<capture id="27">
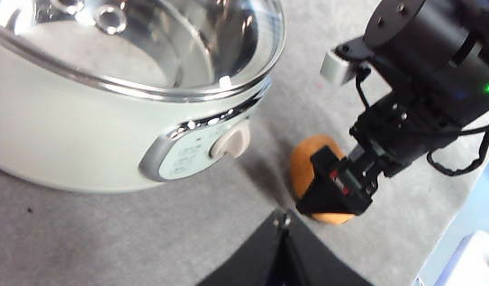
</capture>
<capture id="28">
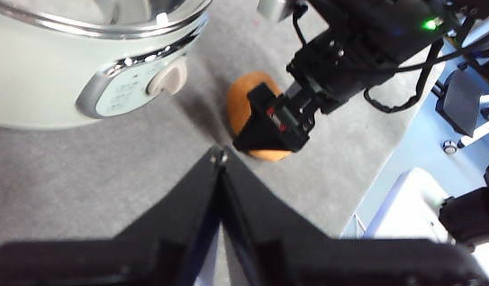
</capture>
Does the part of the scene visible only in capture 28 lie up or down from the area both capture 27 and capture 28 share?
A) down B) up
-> A)
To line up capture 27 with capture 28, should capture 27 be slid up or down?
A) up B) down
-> A)
